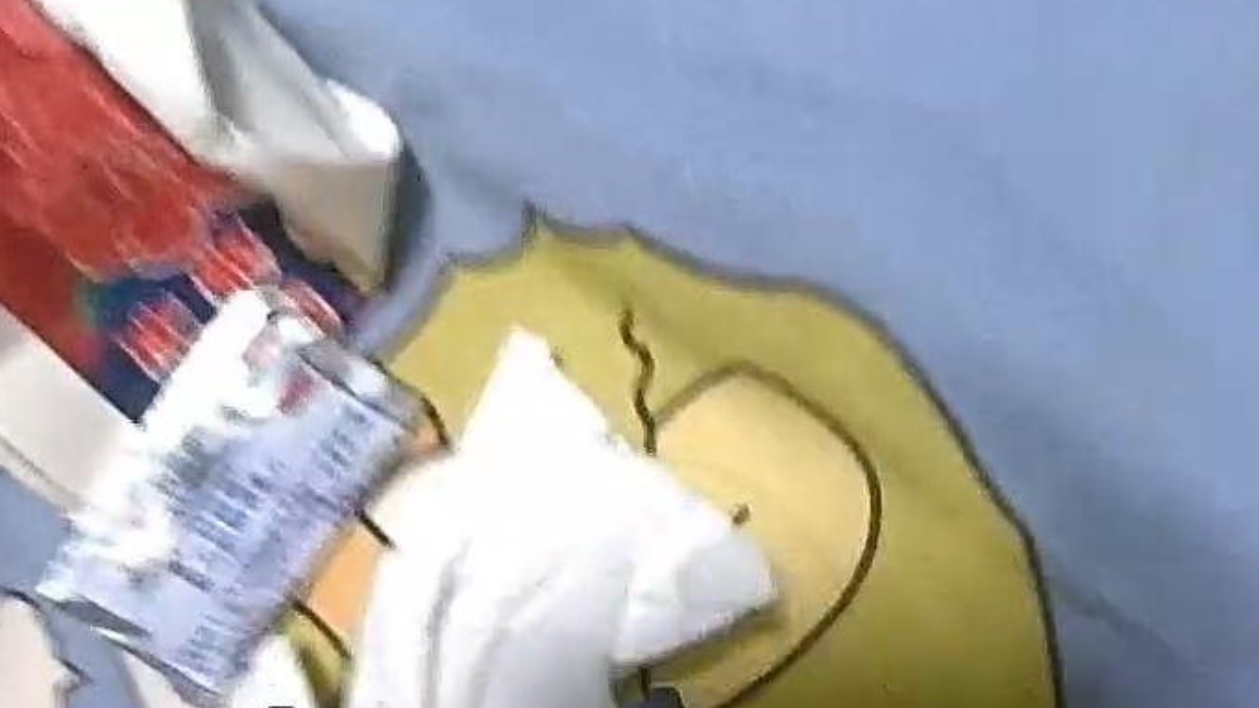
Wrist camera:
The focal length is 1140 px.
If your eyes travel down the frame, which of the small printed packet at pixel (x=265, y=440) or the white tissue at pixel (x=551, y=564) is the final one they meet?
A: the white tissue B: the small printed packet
A
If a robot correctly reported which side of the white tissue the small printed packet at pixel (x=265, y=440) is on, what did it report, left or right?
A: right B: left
B
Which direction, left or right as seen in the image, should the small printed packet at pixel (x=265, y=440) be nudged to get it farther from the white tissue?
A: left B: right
A
